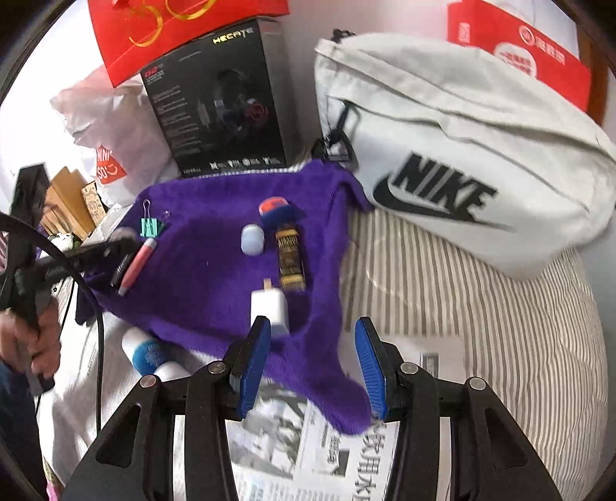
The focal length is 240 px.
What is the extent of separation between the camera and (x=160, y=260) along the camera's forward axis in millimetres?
255

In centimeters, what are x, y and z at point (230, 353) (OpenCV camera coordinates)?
(-3.3, 3.7, 8.6)

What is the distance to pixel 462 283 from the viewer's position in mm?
196

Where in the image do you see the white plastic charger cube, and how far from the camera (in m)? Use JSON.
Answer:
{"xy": [269, 308], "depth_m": 0.171}

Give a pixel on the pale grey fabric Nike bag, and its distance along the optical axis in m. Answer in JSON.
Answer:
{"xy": [462, 153], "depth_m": 0.150}

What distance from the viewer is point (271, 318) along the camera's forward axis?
166 mm

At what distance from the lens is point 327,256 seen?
7.48 inches

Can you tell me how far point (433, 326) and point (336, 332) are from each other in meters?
0.09

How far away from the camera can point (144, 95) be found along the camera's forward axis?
0.27 metres

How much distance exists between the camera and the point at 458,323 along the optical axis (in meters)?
0.17

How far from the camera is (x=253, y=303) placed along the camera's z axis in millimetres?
176

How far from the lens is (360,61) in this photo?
0.510 ft

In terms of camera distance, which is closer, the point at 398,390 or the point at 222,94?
the point at 398,390

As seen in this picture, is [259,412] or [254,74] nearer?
[259,412]

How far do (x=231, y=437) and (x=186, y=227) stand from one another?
25.6 centimetres

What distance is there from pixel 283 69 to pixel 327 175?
0.20 m

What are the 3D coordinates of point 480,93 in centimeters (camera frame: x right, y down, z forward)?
(15.8, -15.9, 13.8)

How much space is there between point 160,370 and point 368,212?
26.1cm

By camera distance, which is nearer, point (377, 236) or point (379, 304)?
point (379, 304)
